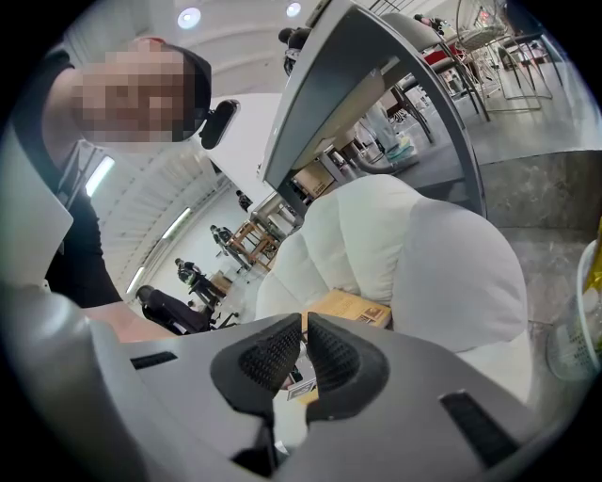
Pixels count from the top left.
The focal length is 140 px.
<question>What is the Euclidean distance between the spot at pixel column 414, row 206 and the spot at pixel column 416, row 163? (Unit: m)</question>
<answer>0.30 m</answer>
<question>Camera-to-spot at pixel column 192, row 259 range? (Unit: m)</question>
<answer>3.95 m</answer>
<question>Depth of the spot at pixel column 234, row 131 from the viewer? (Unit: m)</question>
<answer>2.04 m</answer>
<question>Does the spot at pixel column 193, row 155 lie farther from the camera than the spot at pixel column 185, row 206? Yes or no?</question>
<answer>No</answer>
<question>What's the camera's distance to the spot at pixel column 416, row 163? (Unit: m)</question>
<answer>0.38 m</answer>
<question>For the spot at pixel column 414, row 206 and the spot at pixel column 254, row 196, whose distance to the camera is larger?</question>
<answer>The spot at pixel column 254, row 196</answer>
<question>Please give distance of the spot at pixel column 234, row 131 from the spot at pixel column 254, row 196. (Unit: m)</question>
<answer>1.42 m</answer>
